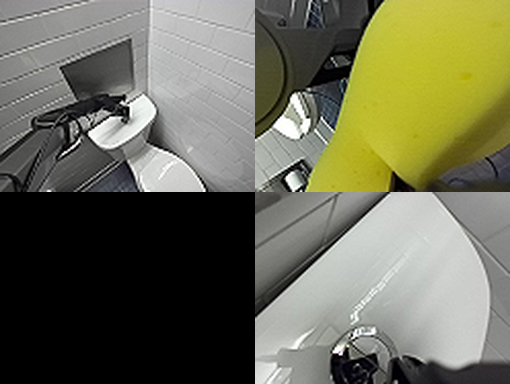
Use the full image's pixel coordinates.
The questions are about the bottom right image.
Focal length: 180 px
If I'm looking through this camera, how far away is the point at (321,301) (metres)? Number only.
0.16
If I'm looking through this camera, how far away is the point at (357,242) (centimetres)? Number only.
19
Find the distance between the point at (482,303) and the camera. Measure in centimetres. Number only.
23
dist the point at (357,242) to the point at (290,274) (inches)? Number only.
3
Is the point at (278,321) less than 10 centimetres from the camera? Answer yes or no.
no
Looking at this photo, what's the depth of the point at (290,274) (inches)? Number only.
7
